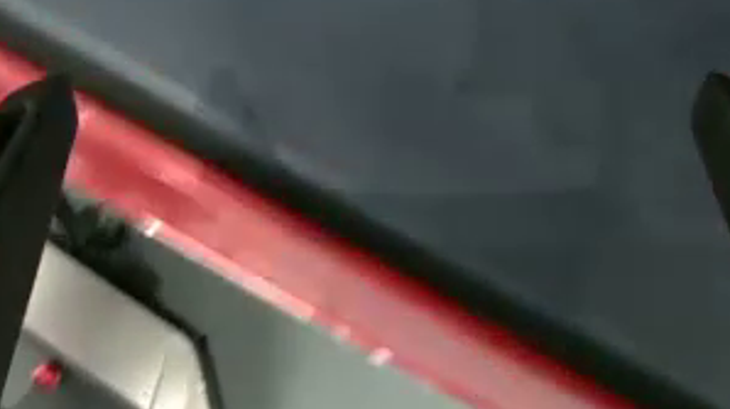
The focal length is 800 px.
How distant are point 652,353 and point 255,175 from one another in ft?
0.310

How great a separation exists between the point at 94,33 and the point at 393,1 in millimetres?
68

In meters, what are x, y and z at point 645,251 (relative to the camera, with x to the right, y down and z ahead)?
(0.062, 0.010, 0.183)

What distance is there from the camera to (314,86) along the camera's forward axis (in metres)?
0.179

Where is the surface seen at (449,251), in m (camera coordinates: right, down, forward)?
(0.018, 0.010, 0.180)

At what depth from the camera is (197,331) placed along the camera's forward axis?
3.377ft

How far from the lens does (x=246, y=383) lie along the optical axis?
1067mm

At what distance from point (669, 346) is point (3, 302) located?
140mm

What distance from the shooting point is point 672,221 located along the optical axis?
0.184m

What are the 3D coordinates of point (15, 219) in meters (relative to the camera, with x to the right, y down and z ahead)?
(-0.044, 0.002, 0.100)

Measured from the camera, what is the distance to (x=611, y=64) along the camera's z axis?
0.185 meters

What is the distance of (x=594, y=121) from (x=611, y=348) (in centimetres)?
5.0

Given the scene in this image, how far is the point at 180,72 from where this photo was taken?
0.580 feet

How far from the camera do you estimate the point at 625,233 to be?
7.21 inches

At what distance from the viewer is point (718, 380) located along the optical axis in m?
0.183

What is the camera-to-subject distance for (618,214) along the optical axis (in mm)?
183

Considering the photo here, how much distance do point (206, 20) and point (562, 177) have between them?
0.087 metres

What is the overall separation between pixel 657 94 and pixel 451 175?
0.167 feet
